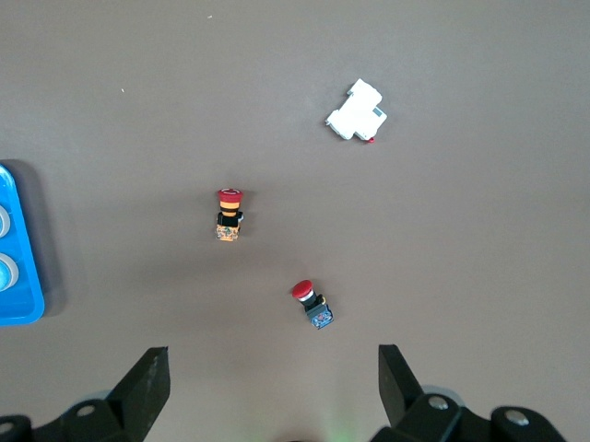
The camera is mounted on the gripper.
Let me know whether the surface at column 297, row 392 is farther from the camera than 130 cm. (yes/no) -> No
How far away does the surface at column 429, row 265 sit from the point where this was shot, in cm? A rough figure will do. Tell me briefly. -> I'd estimate 60 cm.
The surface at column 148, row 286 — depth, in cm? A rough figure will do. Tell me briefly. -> 60 cm, roughly.
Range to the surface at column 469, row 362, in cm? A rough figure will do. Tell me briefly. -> Roughly 65 cm.
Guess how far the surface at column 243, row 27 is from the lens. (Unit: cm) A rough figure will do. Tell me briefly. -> Somewhere near 51 cm.
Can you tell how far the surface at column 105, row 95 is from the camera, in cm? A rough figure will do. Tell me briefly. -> 53 cm from the camera.
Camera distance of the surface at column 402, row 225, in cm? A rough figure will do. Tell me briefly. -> 58 cm.
